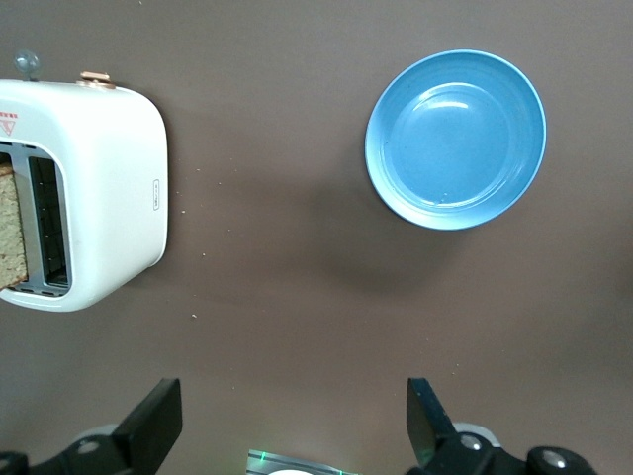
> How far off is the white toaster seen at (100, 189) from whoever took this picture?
About 14 inches
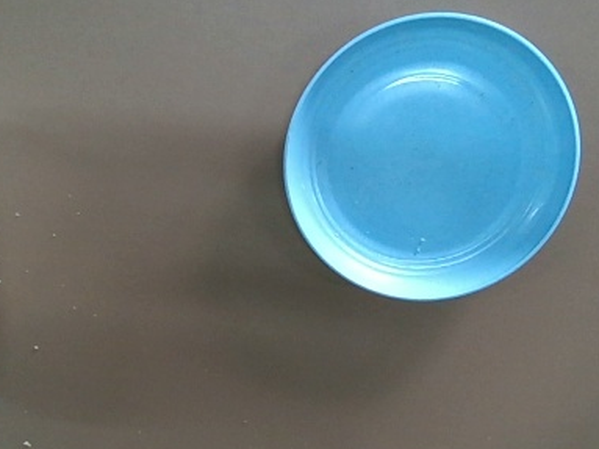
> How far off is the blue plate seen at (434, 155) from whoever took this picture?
About 17 inches
